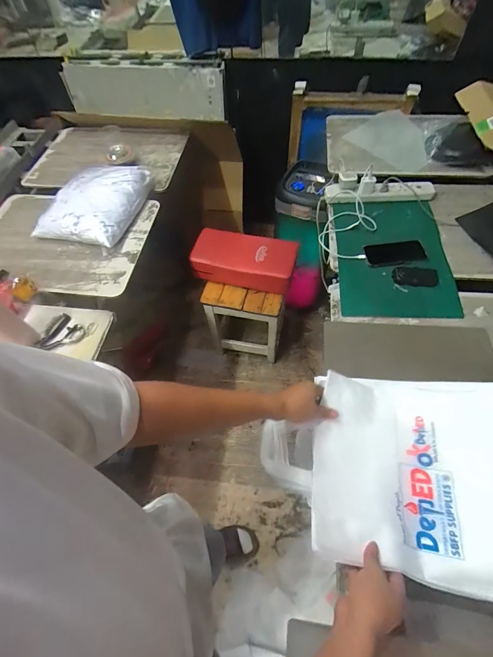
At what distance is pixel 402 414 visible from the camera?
0.609 meters

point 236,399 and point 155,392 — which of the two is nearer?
point 155,392

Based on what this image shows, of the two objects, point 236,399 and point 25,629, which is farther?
point 236,399

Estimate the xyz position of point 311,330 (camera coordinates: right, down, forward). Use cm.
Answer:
(34.7, 1.2, 167.6)

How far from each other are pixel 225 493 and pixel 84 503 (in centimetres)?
116.1

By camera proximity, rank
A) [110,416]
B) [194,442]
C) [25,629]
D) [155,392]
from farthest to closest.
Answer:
[194,442], [155,392], [110,416], [25,629]

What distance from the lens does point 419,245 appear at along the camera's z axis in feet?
2.888

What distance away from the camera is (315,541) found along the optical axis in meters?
0.461

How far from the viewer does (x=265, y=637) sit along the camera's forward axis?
1.037 meters

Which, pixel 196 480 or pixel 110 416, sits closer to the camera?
pixel 110 416

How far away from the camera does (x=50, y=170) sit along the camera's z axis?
1.133 meters

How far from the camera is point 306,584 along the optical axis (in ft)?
3.634

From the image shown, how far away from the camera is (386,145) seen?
126.3 centimetres

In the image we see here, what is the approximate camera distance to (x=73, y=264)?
91.8 centimetres

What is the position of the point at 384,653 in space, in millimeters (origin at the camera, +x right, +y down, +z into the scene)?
(181, 426, 409)

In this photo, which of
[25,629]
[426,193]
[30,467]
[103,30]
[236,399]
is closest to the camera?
[25,629]

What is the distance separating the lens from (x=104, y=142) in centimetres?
117.7

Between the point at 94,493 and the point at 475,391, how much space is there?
65.7 cm

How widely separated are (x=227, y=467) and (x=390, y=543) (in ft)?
3.104

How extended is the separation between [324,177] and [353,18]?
131.3cm

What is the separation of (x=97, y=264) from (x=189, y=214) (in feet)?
3.092

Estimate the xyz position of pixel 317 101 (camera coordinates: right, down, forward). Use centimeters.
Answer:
(27.5, -88.7, 121.6)

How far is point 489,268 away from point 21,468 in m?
1.049
